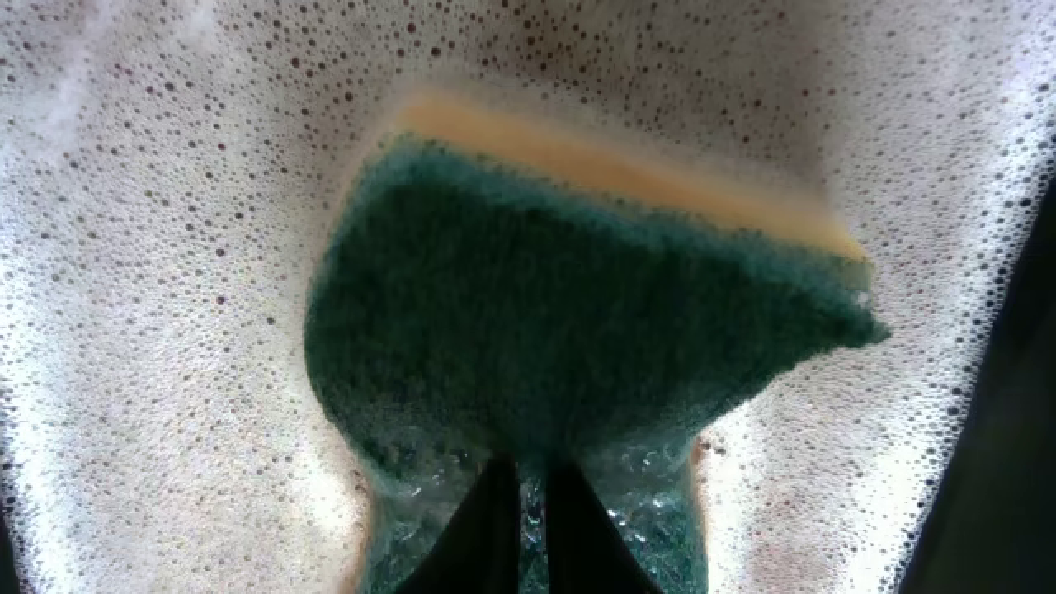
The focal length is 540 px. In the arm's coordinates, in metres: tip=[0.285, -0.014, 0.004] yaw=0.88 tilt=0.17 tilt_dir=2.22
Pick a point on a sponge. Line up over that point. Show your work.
Sponge: at (570, 291)
Where the gripper would land: (526, 487)
Error right in the image ~ 0.006 m
Error up in the image ~ 0.037 m
Image right, in the arm's axes = (cos(yaw), sin(yaw)) = (cos(0.88), sin(0.88)) = (0.637, 0.771)
Image up, in the arm's axes = (-sin(yaw), cos(yaw)) = (-0.771, 0.637)
Move = error right * image right + error up * image up = 0.006 * (0.637, 0.771) + 0.037 * (-0.771, 0.637) = (-0.025, 0.028) m
Target = tip + move = (0.285, -0.014) + (-0.025, 0.028) = (0.260, 0.014) m
Distance to move = sqrt((-0.025)**2 + 0.028**2) = 0.038 m
Lined up to begin with (within 0.02 m)? 0.038 >= 0.02, so no
